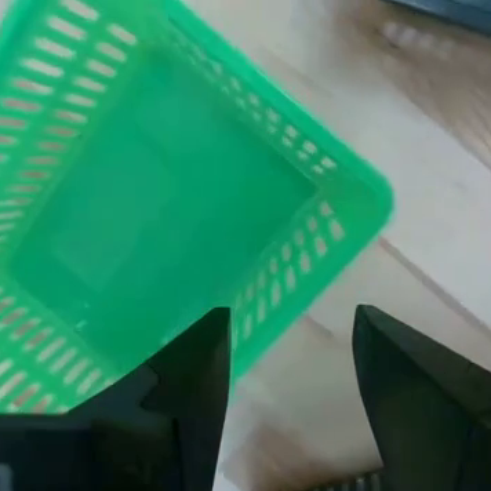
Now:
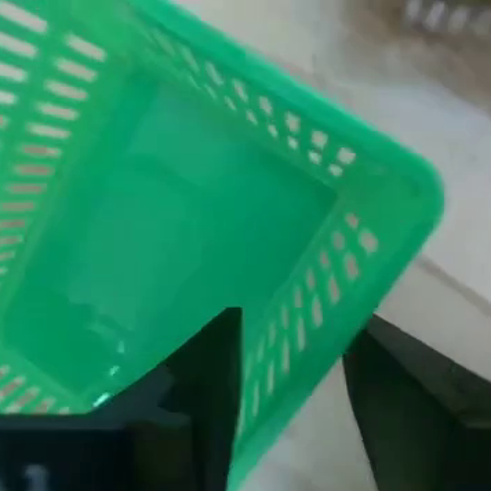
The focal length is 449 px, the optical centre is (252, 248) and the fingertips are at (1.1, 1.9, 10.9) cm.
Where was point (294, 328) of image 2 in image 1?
[270, 289]
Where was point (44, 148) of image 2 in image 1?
[74, 114]
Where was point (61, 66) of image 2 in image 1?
[101, 48]
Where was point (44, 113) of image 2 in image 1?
[80, 86]
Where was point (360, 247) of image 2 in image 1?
[329, 233]
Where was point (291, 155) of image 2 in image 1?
[283, 149]
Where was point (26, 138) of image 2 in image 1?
[62, 105]
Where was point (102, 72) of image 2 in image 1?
[130, 54]
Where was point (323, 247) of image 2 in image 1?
[298, 227]
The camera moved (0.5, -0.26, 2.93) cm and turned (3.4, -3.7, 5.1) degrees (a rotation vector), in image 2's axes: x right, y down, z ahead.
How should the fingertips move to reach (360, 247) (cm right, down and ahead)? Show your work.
In image 1: (329, 233)
Lens distortion: small
Without the rotation = (329, 233) rotated by (-3.4, 3.7, -5.1) degrees = (359, 251)
Parallax in y = 251 − 247 = 4 px, too small to triangulate
Estimated depth ≈ 10.2 cm
Right of the camera = (x − centre x) × depth / focal length = (360 − 252) × 10.2 / 449 = 2.5 cm
Down from the camera = (y − centre y) × depth / focal length = (247 − 248) × 10.2 / 449 = 0.0 cm
From the fingertips = (right, down, depth) − fingertips = (2.5, 0.0, 10.2) − (1.1, 1.9, 10.9) = (1.4, -1.9, -0.7) cm
Between the fingers? no
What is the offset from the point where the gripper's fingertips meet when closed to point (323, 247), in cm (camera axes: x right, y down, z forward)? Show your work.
In image 1: (298, 227)
Lens distortion: small
Without the rotation = (298, 227) rotated by (-3.4, 3.7, -5.1) degrees = (327, 248)
Parallax in x = 327 − 323 = 4 px, too small to triangulate
Estimated depth ≈ 13.4 cm
Right of the camera = (x − centre x) × depth / focal length = (323 − 252) × 13.4 / 449 = 2.1 cm
Down from the camera = (y − centre y) × depth / focal length = (247 − 248) × 13.4 / 449 = 0.0 cm
From the fingertips = (right, down, depth) − fingertips = (2.1, 0.0, 13.4) − (1.1, 1.9, 10.9) = (1.0, -1.9, 2.5) cm
Between the fingers? no
